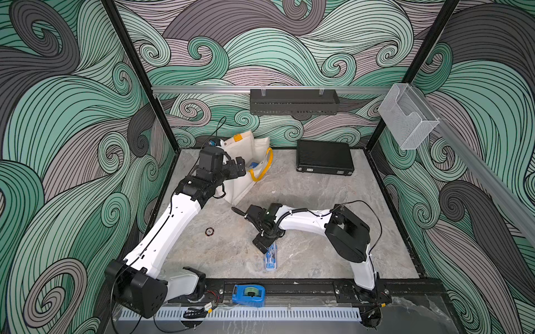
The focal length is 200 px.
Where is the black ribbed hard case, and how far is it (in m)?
(311, 152), 1.131 m
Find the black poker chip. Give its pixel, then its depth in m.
(209, 231), 0.900 m
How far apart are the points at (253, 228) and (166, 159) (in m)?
0.663
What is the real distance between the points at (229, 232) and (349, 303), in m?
0.528
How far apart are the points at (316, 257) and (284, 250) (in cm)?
13.5
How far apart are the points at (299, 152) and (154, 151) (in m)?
0.766
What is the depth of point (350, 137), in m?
1.235
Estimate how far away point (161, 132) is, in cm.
112.2
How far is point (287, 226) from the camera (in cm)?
60.4
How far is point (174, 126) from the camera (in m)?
1.163
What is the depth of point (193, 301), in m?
0.720
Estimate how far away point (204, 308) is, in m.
0.716
